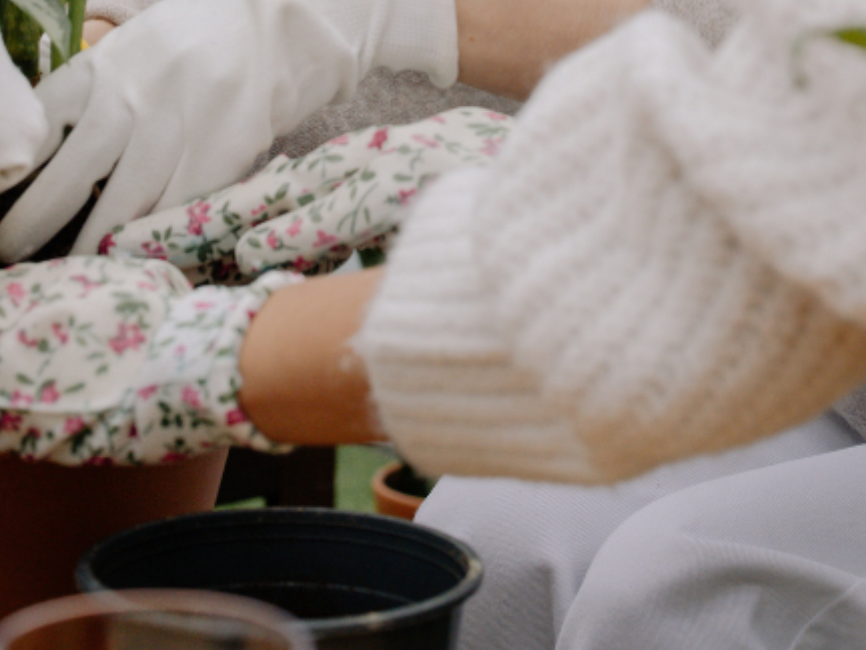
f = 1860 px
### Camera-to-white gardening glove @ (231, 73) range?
76.0 cm

